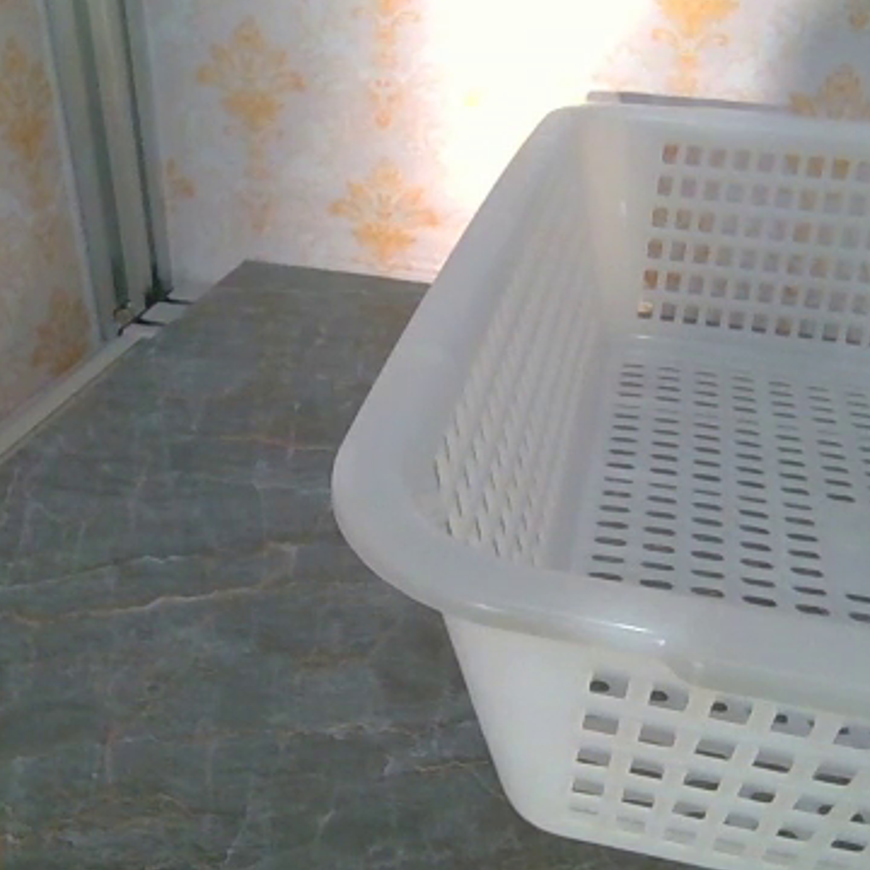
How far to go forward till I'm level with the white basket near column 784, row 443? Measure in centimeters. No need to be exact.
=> Close to 27 cm.
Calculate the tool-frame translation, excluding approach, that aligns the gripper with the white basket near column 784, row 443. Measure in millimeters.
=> It's 130 mm to the right and 85 mm down in the gripper's frame.
